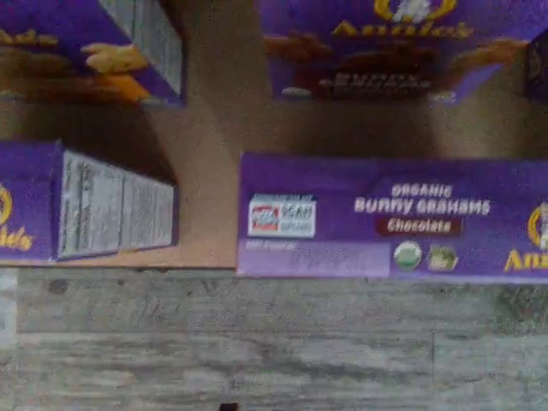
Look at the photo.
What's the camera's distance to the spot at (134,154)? It's roughly 39.8 cm from the lens.
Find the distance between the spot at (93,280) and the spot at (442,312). About 31.2 cm.
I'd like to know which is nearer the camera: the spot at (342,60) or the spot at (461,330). The closer one is the spot at (342,60).
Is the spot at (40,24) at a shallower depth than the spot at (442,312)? Yes
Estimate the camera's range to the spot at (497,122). Around 39.0 cm.
